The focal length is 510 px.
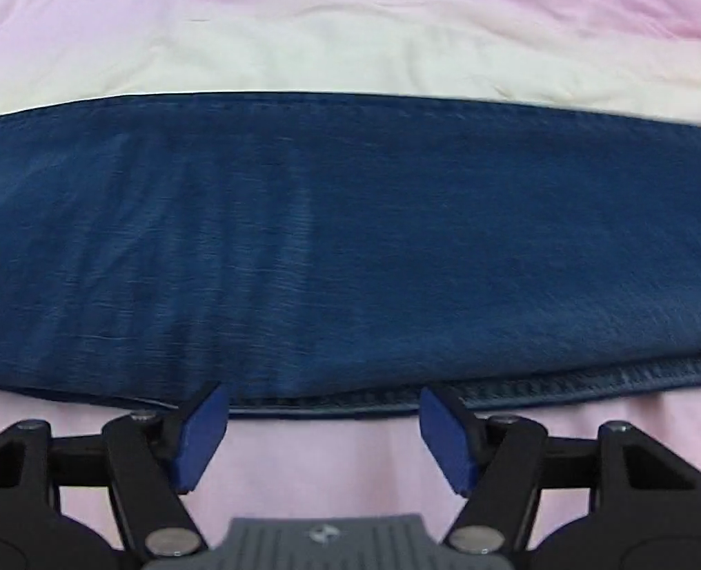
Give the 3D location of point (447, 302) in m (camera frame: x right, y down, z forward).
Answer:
(0.043, 0.008, 0.230)

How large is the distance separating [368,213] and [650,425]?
0.555 feet

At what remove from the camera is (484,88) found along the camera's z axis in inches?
12.91

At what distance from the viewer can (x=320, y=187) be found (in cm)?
27.2

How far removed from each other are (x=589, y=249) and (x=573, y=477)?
0.188 m

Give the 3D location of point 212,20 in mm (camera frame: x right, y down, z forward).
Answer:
(-117, -226, 392)

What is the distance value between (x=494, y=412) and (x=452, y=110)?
0.193m

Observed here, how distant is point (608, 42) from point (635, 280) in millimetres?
291

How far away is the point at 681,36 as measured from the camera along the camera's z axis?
1.345 ft

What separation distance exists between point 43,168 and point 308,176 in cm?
17.5

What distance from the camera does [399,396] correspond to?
20.3cm

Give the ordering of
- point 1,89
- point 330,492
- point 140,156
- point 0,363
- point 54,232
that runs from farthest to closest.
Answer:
point 1,89
point 140,156
point 54,232
point 0,363
point 330,492

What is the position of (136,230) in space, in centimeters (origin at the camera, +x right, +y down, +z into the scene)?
(-11.1, -2.8, 25.2)

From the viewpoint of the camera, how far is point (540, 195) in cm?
27.0

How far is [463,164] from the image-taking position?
0.284 m

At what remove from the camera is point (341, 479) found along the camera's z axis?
7.24 inches

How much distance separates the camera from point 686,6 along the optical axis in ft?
1.340

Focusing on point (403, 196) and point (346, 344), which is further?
point (403, 196)

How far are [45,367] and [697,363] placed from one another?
11.76 inches

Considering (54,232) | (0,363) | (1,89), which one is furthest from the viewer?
(1,89)

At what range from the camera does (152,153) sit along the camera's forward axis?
28.6cm

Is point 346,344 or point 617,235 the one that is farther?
point 617,235

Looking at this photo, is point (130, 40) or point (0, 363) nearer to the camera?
point (0, 363)
